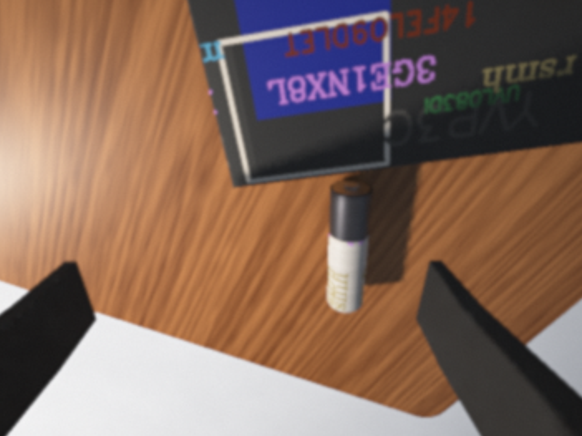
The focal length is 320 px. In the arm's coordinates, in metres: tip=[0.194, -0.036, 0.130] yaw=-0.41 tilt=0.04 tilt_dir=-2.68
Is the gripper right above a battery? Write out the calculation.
Battery: at (349, 242)
Where the gripper would land: (269, 202)
Error right in the picture ≈ 0.036 m
Error up in the picture ≈ -0.010 m
Picture right, in the arm's axes = (cos(yaw), sin(yaw)) = (cos(-0.41), sin(-0.41)) = (0.917, -0.399)
Picture up, in the arm's axes = (-sin(yaw), cos(yaw)) = (0.399, 0.917)
Move = error right × picture right + error up × picture up = 0.036 × (0.917, -0.399) + (-0.010) × (0.399, 0.917) = (0.029, -0.024) m
Goal = tip + move = (0.194, -0.036) + (0.029, -0.024) = (0.223, -0.060) m
Length of the move = √(0.029² + (-0.024)²) = 0.038 m
Lined up (within 0.02 m)? 0.038 ≥ 0.02, so no
